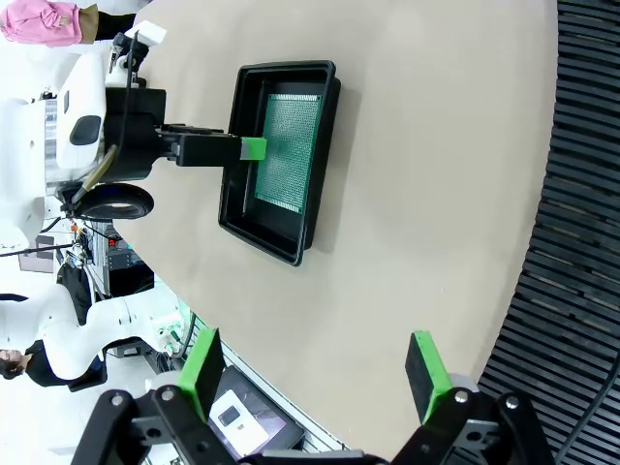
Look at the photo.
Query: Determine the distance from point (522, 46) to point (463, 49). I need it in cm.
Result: 4.7 cm
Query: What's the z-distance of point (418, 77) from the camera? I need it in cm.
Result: 24.6 cm
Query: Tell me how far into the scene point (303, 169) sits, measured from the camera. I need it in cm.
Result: 34.1 cm
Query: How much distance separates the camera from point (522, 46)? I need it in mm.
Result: 184 mm
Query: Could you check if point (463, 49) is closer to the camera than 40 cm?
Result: Yes
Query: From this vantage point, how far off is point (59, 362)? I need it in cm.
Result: 63.0 cm
